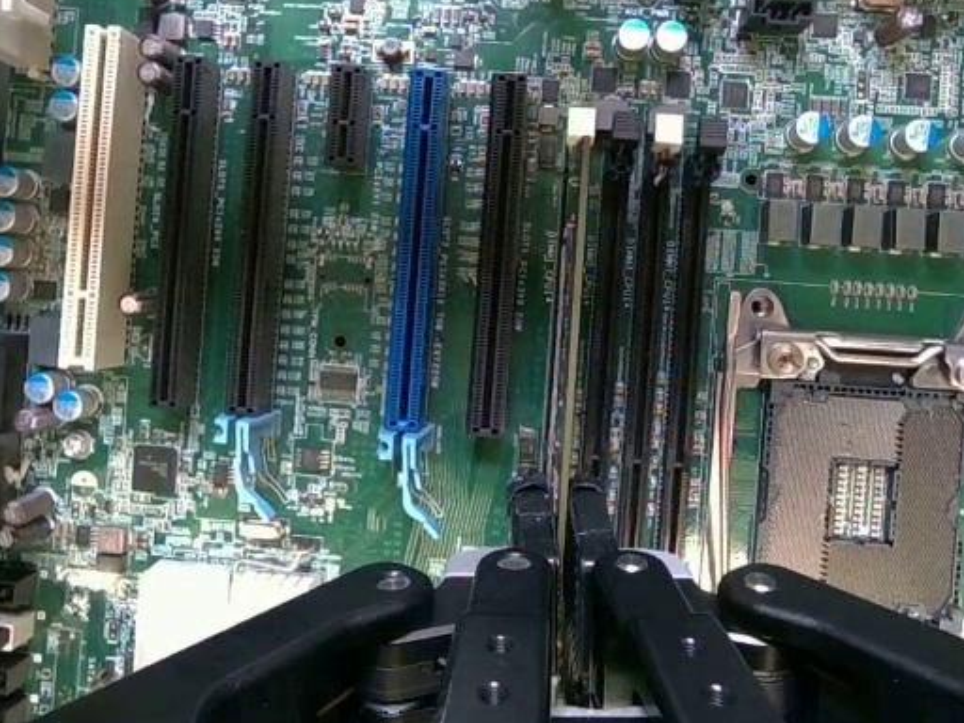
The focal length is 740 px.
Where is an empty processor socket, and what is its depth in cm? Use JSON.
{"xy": [857, 477], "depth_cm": 18.4}
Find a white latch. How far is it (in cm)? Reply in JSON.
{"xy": [582, 121], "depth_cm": 17.2}
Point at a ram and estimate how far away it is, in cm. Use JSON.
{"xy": [569, 326], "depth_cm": 18.7}
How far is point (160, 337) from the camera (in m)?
0.186
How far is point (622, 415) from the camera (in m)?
0.187
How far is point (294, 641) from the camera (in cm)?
8.8
